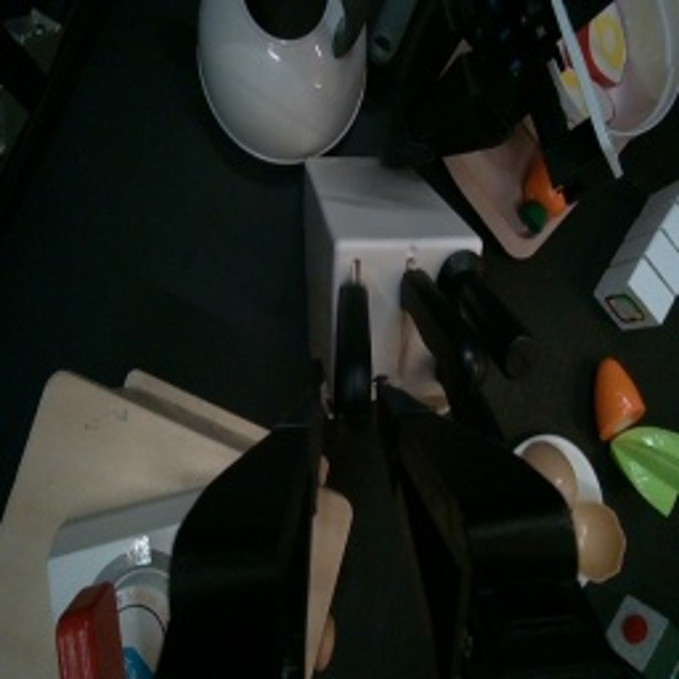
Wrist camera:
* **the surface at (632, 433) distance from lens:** 0.326 metres
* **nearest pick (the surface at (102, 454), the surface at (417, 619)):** The surface at (102, 454)
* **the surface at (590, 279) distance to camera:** 0.346 metres
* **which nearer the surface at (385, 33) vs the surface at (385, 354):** The surface at (385, 354)
